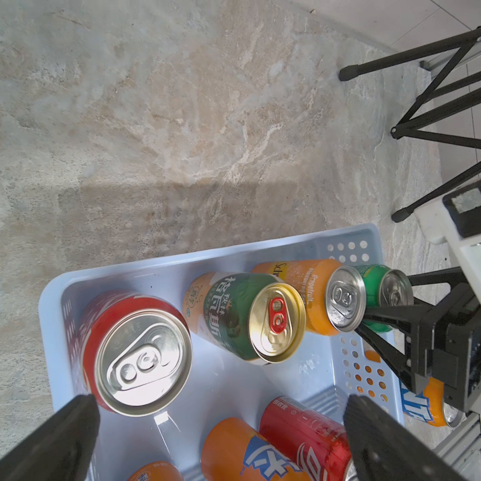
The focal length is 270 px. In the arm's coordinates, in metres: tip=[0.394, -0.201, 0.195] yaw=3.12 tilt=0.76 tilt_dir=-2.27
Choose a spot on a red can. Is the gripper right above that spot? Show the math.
Red can: pixel (133, 329)
Spot straight below the gripper: (164, 359)
Gap right in the picture ≈ -0.016 m
Gap up in the picture ≈ 0.018 m
Picture right, in the arm's axes = (cos(yaw), sin(yaw)) = (cos(3.12), sin(3.12)) = (-1.000, 0.022)
Picture up, in the arm's axes = (-sin(yaw), cos(yaw)) = (-0.022, -1.000)
Move = gap right * picture right + gap up * picture up = -0.016 * (-1.000, 0.022) + 0.018 * (-0.022, -1.000) = (0.016, -0.018) m
Goal = tip + move = (0.394, -0.201) + (0.016, -0.018) = (0.410, -0.219) m
Length of the move = sqrt(0.016^2 + (-0.018)^2) = 0.024 m
Lined up (within 0.02 m)? 0.024 >= 0.02, so no
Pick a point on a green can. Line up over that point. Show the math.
Green can: pixel (243, 309)
Spot straight below the gripper: (164, 359)
Gap right in the picture ≈ 0.058 m
Gap up in the picture ≈ 0.022 m
Picture right, in the arm's axes = (cos(yaw), sin(yaw)) = (cos(3.12), sin(3.12)) = (-1.000, 0.022)
Picture up, in the arm's axes = (-sin(yaw), cos(yaw)) = (-0.022, -1.000)
Move = gap right * picture right + gap up * picture up = 0.058 * (-1.000, 0.022) + 0.022 * (-0.022, -1.000) = (-0.058, -0.021) m
Goal = tip + move = (0.394, -0.201) + (-0.058, -0.021) = (0.336, -0.222) m
Length of the move = sqrt((-0.058)^2 + (-0.021)^2) = 0.062 m
Lined up before moving (within 0.02 m)? 0.062 >= 0.02, so no
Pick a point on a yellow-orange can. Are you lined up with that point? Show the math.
Yellow-orange can: pixel (328, 284)
Spot straight below the gripper: (164, 359)
Gap right in the picture ≈ 0.135 m
Gap up in the picture ≈ 0.037 m
Picture right, in the arm's axes = (cos(yaw), sin(yaw)) = (cos(3.12), sin(3.12)) = (-1.000, 0.022)
Picture up, in the arm's axes = (-sin(yaw), cos(yaw)) = (-0.022, -1.000)
Move = gap right * picture right + gap up * picture up = 0.135 * (-1.000, 0.022) + 0.037 * (-0.022, -1.000) = (-0.136, -0.034) m
Goal = tip + move = (0.394, -0.201) + (-0.136, -0.034) = (0.258, -0.235) m
Length of the move = sqrt((-0.136)^2 + (-0.034)^2) = 0.140 m
Lined up (within 0.02 m)? 0.140 >= 0.02, so no
